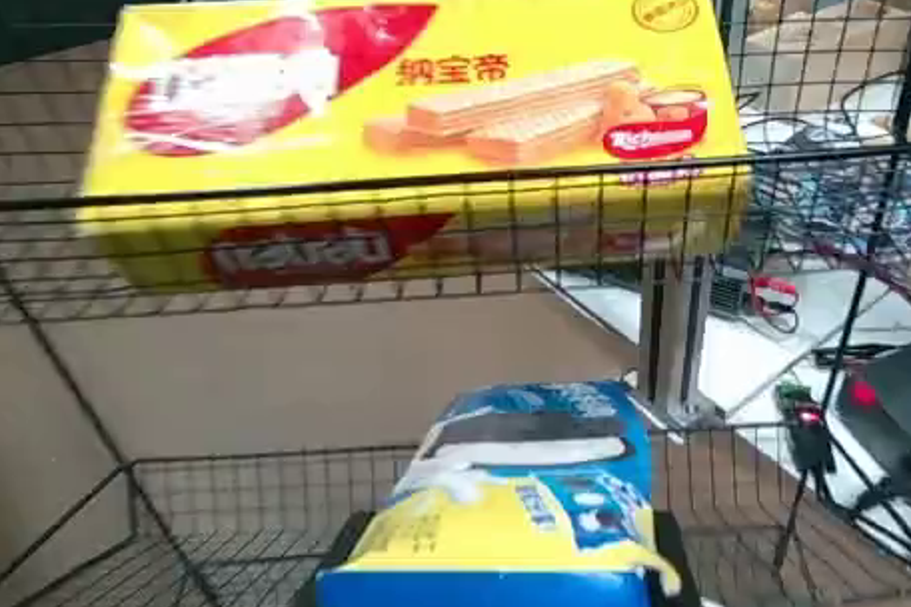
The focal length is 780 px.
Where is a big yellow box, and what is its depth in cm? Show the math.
Location: (406, 132)
Edge pixels: (91, 152), (735, 117)
Apparent size = √((735 − 91)² + (152 − 117)²) = 645 px
Physical size ≈ 19.6 cm
Distance from the camera = focal length × physical size / apparent size = 780 × 19.6 / 645 = 23.7 cm
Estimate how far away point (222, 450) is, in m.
0.653
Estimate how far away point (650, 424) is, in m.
0.660
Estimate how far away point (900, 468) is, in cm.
59.5
